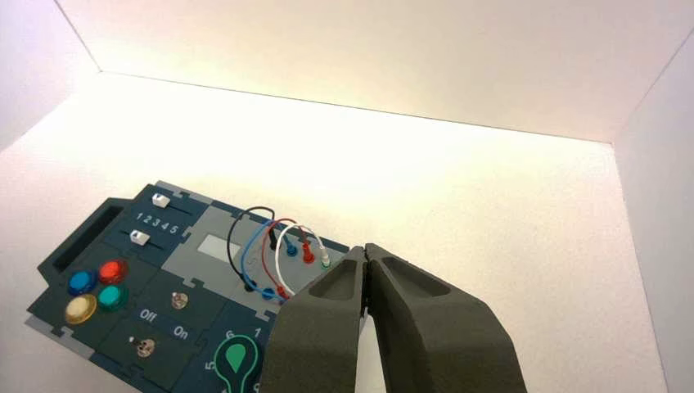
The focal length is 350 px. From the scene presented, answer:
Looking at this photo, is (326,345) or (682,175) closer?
(326,345)

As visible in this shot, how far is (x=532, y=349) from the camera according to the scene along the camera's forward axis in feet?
1.35

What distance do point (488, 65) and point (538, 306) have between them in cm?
37.5

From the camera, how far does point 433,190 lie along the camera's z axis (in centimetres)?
56.6

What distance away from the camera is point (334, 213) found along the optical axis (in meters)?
0.55

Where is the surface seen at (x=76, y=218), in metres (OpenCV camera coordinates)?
(-0.448, 0.039, 0.574)

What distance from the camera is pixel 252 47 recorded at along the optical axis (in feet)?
2.21

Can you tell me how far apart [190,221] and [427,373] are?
17.23 inches

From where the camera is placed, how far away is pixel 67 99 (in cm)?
78.7

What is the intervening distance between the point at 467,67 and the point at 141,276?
0.57 metres

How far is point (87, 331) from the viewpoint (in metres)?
0.37

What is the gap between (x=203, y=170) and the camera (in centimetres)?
62.5

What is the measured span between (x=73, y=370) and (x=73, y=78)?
2.201 ft

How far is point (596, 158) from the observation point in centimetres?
58.8

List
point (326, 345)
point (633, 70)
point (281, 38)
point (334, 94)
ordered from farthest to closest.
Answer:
point (334, 94), point (281, 38), point (633, 70), point (326, 345)

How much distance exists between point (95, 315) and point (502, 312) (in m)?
0.48

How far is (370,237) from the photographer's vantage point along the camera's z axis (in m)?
0.52

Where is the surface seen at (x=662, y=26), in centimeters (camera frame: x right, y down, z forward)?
(42.1, -22.4, 46.1)

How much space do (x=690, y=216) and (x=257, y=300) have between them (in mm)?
502

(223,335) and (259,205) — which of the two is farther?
(259,205)

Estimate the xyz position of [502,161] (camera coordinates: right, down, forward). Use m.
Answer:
(0.269, -0.056, 0.595)

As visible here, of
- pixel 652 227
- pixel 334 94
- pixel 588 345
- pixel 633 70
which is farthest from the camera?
pixel 334 94

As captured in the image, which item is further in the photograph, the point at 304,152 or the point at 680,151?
the point at 304,152
